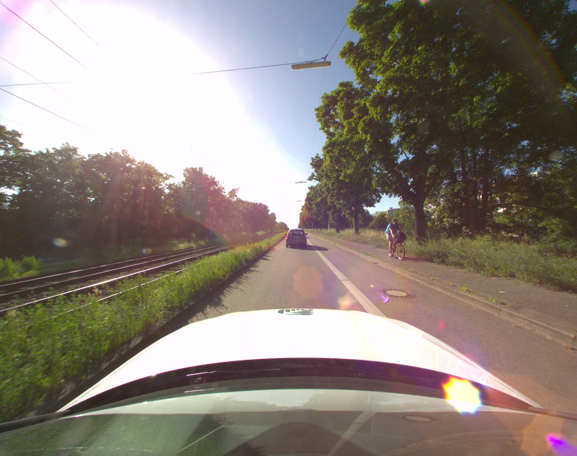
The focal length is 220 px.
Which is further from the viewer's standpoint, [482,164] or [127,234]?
[127,234]

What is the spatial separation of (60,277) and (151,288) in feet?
21.6

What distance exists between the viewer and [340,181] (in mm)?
24202

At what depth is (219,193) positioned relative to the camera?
3930cm

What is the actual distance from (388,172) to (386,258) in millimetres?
5084

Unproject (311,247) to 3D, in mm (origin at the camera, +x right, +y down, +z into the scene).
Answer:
(1512, 1601, 16722)

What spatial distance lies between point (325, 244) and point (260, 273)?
45.1ft

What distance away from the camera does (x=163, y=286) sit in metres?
4.78

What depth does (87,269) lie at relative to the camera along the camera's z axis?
32.5 ft

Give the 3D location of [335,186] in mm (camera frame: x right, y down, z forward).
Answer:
(4842, -4501, 24517)

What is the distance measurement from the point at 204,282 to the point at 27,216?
84.8ft

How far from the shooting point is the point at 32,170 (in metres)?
20.6

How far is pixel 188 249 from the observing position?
19187 mm

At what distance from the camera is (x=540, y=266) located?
4.91 m

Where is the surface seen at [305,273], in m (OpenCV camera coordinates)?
(0.43, 1.56, 7.38)

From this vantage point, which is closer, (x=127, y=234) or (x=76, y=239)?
(x=76, y=239)

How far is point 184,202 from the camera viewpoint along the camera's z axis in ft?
117

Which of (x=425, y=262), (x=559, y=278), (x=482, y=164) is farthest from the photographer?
(x=482, y=164)

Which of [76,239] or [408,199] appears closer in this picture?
[408,199]

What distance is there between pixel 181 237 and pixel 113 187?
1925cm

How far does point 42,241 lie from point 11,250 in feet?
14.0

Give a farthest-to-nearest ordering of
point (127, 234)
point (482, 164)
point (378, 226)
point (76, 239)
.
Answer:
1. point (378, 226)
2. point (127, 234)
3. point (76, 239)
4. point (482, 164)

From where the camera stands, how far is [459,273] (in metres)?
6.13
